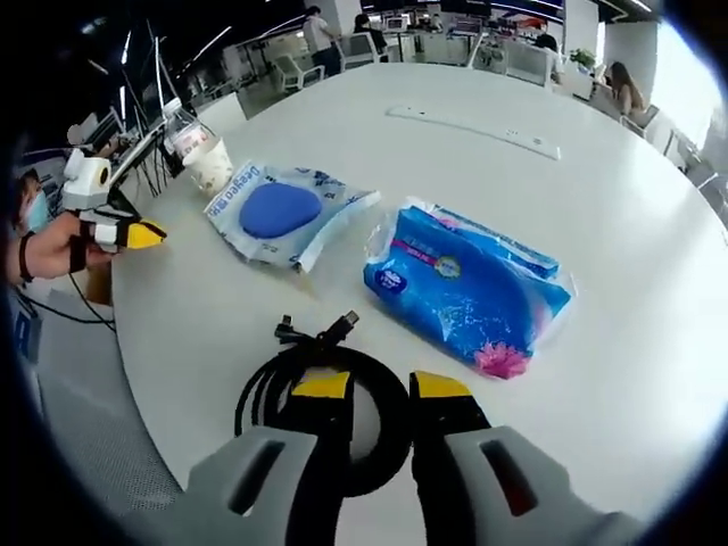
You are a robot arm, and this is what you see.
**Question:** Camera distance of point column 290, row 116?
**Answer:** 45 cm

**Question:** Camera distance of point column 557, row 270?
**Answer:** 15 cm

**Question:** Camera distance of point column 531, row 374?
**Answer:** 12 cm

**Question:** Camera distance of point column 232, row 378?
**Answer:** 15 cm

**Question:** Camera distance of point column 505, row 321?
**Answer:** 14 cm

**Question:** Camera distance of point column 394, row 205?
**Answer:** 23 cm

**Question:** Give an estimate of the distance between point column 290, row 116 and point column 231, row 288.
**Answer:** 44 cm

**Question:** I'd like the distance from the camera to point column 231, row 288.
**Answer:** 20 cm

